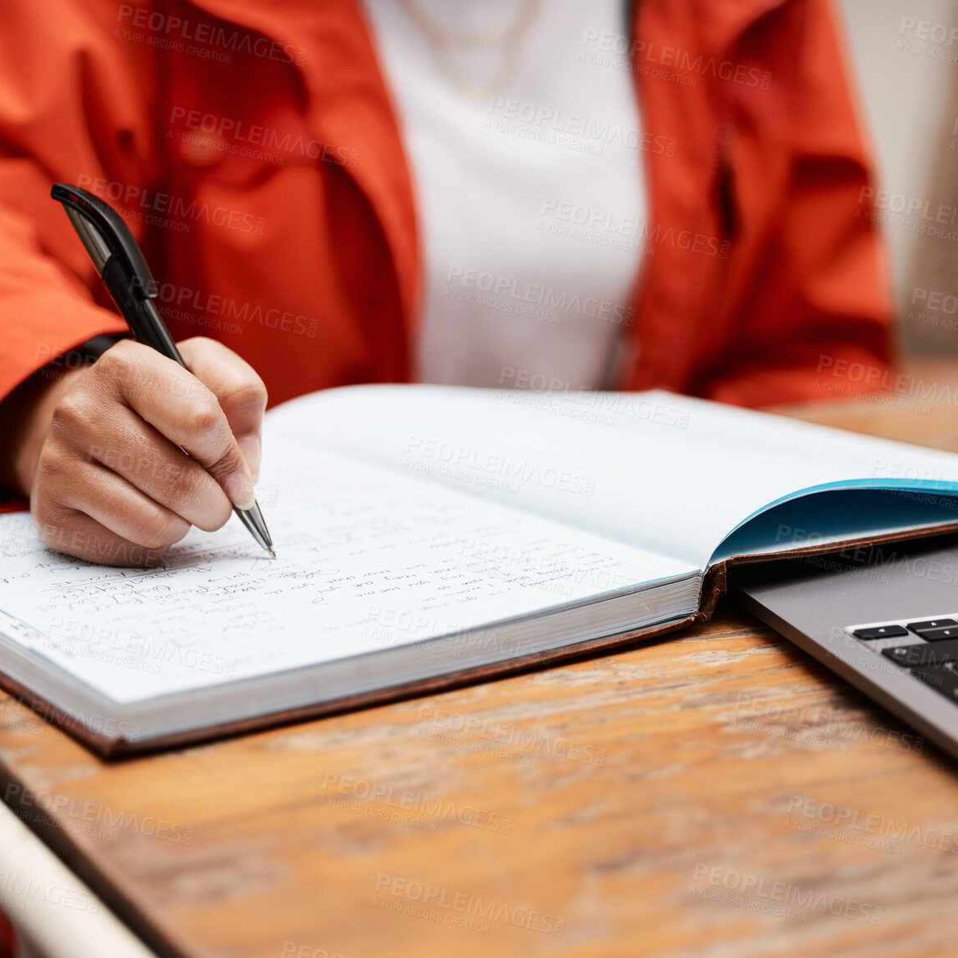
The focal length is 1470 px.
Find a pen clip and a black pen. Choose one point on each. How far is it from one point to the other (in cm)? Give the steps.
Pen clip: pixel (105, 237), depth ≈ 42.0 cm
Black pen: pixel (133, 294), depth ≈ 42.1 cm
Gap across the image ≈ 1.8 cm
Depth gap = 42.1 - 42.0 = 0.1 cm
Total distance = √(gap across the image² + depth gap²) = √(1.8² + 0.1²) = 1.8 cm
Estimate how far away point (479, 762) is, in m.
0.326
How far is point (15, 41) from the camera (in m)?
0.607
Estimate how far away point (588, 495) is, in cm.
43.4
